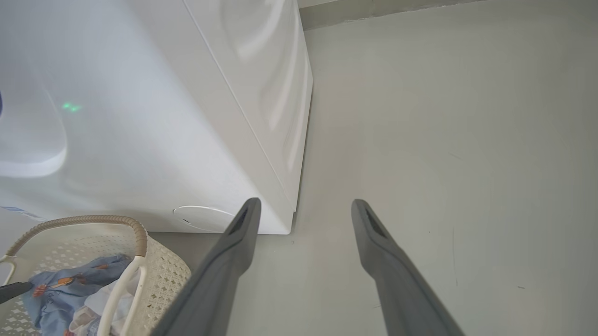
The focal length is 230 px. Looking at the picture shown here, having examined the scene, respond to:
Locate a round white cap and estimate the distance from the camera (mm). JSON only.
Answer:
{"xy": [200, 217], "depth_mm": 306}

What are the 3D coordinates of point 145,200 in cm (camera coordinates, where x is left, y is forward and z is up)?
(19.0, 28.2, -4.2)

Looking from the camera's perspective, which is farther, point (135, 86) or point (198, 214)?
point (198, 214)

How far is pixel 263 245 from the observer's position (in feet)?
1.12

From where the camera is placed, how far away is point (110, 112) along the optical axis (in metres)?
0.16

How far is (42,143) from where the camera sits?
0.21 meters

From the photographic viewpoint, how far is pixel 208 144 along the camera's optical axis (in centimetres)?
18.3

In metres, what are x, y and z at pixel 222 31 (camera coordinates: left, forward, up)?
(0.060, 0.177, 0.105)

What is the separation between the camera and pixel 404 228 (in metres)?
0.30

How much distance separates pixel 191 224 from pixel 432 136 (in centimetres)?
40.0

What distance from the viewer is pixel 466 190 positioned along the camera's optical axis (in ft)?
1.01

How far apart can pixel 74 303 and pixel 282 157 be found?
1.012 ft

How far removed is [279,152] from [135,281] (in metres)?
0.21

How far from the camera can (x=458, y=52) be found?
0.48 metres

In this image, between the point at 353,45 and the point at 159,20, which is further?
the point at 353,45

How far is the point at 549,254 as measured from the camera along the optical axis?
241 mm

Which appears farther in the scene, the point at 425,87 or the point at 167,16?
the point at 425,87

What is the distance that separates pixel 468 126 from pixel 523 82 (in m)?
0.15
